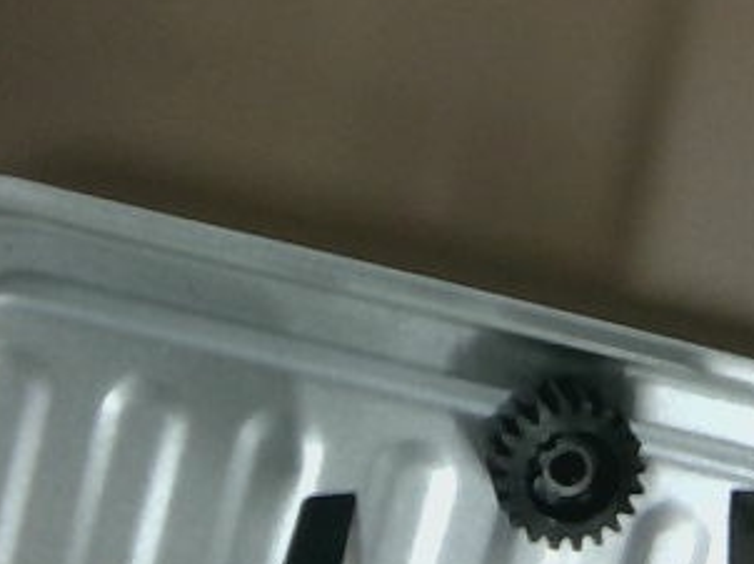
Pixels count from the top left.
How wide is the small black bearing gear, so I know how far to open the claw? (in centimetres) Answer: 2.2
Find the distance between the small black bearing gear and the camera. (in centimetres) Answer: 16.4
